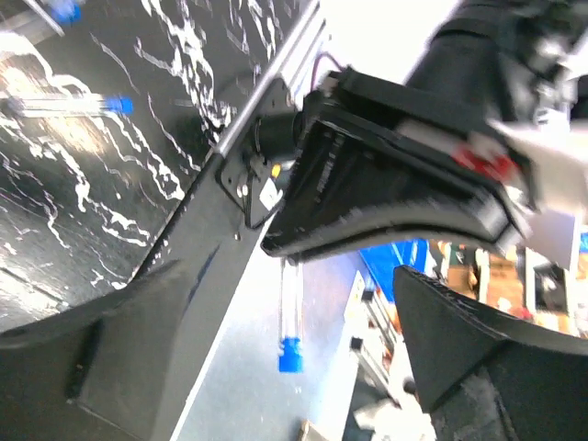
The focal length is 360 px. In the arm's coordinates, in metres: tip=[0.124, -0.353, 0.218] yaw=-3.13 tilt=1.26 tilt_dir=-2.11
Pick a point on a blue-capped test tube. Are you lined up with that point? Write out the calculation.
Blue-capped test tube: pixel (290, 287)
Spot straight below the gripper: (48, 260)
Error right in the image ≈ 0.036 m
Error up in the image ≈ -0.010 m
Image right, in the arm's axes = (cos(yaw), sin(yaw)) = (cos(-3.13), sin(-3.13)) = (-1.000, -0.012)
Image up, in the arm's axes = (-sin(yaw), cos(yaw)) = (0.012, -1.000)
Move = error right × image right + error up × image up = 0.036 × (-1.000, -0.012) + (-0.010) × (0.012, -1.000) = (-0.036, 0.010) m
New position = tip + move = (0.124, -0.353) + (-0.036, 0.010) = (0.088, -0.343) m
Distance to move = √((-0.036)² + 0.010²) = 0.037 m
Lined up (within 0.02 m)? 0.037 ≥ 0.02, so no
